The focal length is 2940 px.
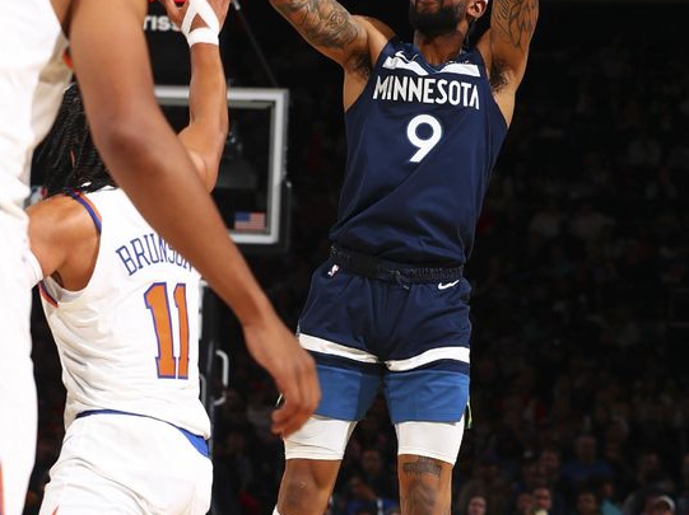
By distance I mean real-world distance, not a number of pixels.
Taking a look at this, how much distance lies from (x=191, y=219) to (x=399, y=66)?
5.33 m

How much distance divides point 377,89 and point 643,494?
12.9m

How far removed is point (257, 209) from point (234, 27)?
14.2 m

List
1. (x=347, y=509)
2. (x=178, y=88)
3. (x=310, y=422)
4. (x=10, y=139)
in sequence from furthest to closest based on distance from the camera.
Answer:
(x=347, y=509) > (x=178, y=88) > (x=310, y=422) > (x=10, y=139)

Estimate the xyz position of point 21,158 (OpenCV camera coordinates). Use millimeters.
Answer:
(-562, -173, 5109)

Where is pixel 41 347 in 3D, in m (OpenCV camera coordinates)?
(-3.07, 0.92, 29.81)

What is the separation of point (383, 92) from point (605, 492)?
1337 centimetres

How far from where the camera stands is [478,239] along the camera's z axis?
33060 millimetres

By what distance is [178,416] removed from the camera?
7.80 m

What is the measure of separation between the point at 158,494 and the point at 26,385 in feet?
8.72

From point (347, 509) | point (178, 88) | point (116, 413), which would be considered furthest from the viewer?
point (347, 509)

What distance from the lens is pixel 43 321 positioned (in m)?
30.4

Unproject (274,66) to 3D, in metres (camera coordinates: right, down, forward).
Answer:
(-0.89, -2.44, 37.52)

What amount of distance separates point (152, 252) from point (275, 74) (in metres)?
29.6

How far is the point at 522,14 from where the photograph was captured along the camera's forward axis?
1036 centimetres

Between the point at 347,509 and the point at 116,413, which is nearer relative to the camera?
the point at 116,413

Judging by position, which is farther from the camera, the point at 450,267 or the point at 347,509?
the point at 347,509

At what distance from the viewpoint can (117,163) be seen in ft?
16.3

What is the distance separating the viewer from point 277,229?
18375mm

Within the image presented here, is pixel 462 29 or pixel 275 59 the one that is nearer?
pixel 462 29

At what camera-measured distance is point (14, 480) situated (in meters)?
4.87

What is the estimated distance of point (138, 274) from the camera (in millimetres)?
7731

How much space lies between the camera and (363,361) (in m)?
9.99
